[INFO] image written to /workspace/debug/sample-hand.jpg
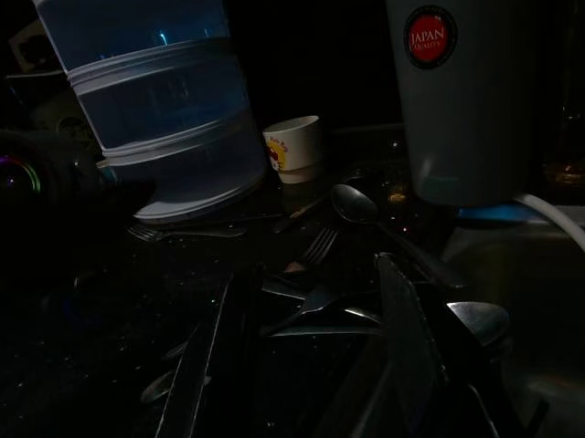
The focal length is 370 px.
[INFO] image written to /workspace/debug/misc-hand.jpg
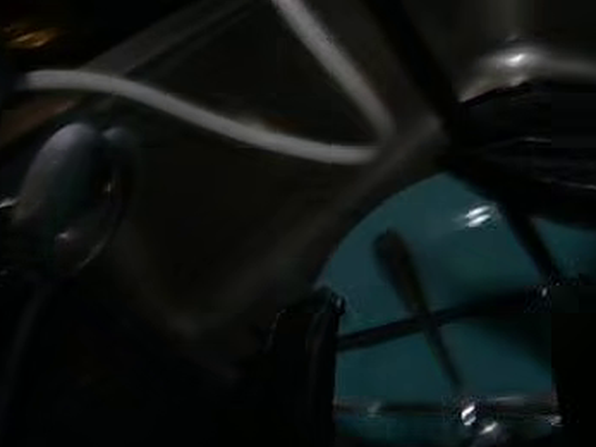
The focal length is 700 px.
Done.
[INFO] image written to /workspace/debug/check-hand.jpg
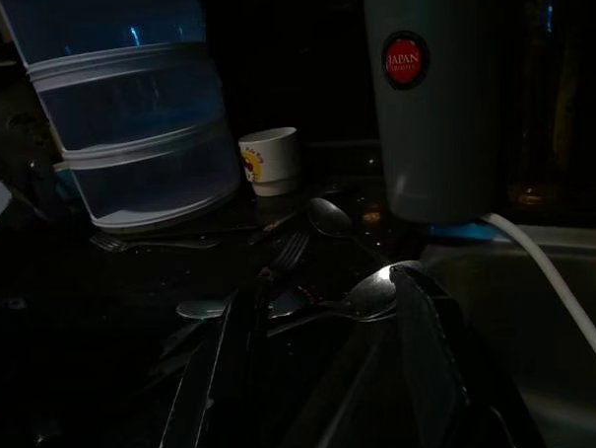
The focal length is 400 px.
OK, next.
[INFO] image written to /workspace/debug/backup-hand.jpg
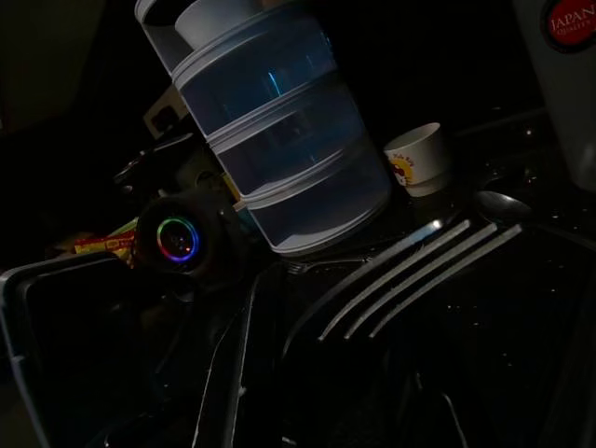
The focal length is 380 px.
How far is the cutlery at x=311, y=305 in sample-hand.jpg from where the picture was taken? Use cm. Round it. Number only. 27
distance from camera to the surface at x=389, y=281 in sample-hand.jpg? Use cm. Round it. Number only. 10
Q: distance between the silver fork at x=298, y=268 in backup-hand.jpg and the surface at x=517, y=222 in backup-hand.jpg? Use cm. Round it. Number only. 28
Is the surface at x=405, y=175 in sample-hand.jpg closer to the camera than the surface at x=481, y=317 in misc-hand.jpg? No
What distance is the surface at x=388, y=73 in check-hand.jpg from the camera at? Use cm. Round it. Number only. 35
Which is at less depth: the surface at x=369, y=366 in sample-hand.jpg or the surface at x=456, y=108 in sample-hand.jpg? surface at x=369, y=366 in sample-hand.jpg
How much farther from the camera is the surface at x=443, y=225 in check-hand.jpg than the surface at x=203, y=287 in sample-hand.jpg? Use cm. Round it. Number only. 6
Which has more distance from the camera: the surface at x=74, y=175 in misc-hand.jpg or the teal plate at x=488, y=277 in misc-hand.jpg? teal plate at x=488, y=277 in misc-hand.jpg
